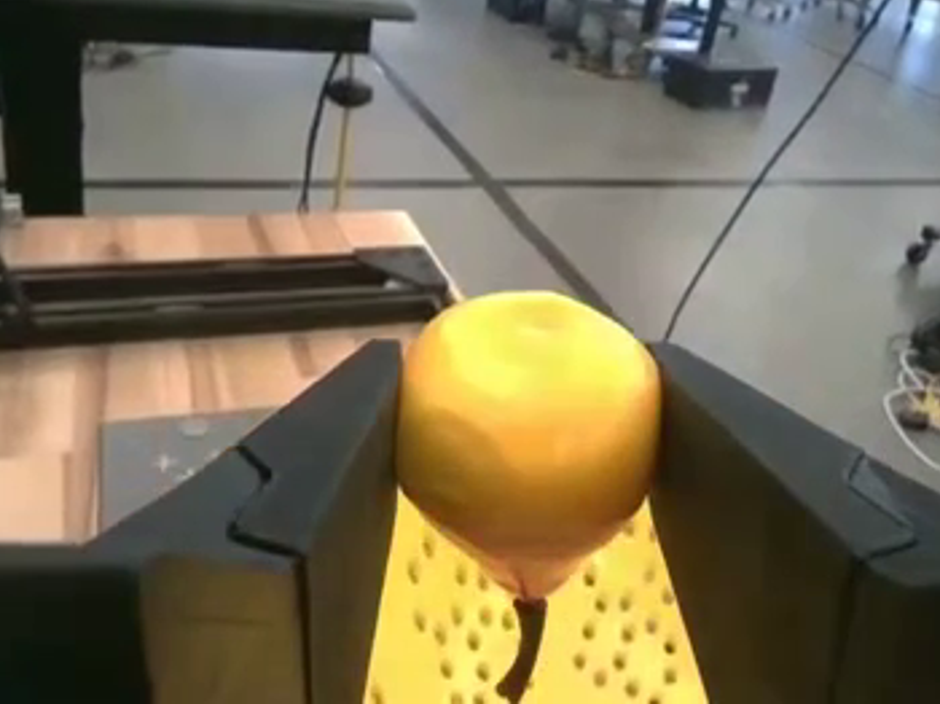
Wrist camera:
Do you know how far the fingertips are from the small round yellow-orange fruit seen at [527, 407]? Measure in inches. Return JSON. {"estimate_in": 0.6}
